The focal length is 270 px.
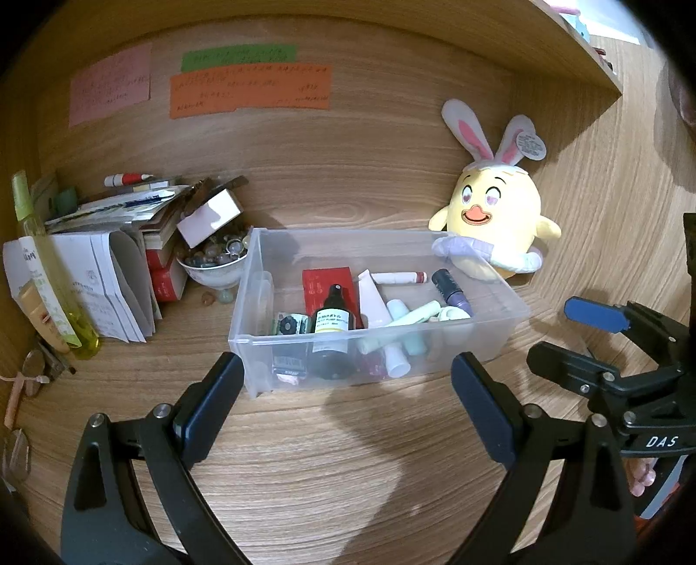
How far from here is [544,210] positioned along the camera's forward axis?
33.2 centimetres

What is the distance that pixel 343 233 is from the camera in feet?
1.001

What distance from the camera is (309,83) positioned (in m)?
0.268

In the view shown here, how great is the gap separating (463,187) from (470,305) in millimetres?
175

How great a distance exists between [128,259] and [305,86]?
285mm

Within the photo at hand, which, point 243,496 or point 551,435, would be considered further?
point 243,496

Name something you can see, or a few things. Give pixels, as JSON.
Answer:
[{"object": "shelf", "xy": [566, 44]}]

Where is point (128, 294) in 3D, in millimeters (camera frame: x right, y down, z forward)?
(-212, 13, 195)

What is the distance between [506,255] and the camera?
0.292 m

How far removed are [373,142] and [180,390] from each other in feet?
1.245

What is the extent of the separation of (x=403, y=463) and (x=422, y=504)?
0.039 metres

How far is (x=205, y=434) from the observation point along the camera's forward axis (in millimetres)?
68

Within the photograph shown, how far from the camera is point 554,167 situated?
11.51 inches

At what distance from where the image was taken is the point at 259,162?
1.029ft

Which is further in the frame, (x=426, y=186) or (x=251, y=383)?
(x=426, y=186)

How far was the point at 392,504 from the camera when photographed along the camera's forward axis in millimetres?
140

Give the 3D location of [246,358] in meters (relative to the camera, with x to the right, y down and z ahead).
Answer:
(-0.071, 0.055, 0.173)

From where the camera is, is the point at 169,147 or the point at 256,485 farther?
the point at 169,147
